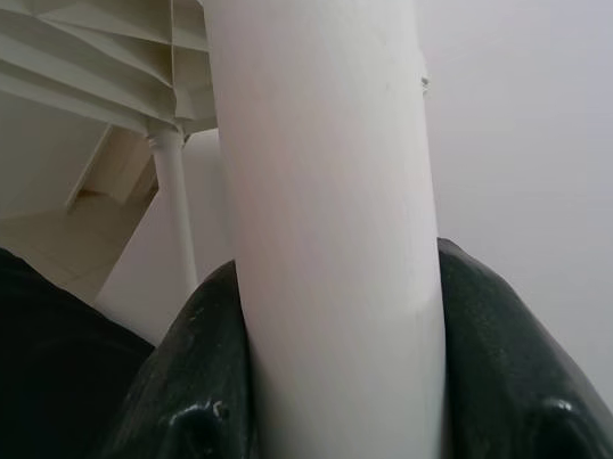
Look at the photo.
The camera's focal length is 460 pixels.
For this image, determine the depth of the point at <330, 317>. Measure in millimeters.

63

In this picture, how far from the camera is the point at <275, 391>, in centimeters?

6.8

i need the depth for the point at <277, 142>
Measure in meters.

0.062

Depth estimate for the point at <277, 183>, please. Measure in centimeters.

6.3

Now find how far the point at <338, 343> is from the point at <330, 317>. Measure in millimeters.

4

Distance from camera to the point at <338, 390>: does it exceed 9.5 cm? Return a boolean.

False

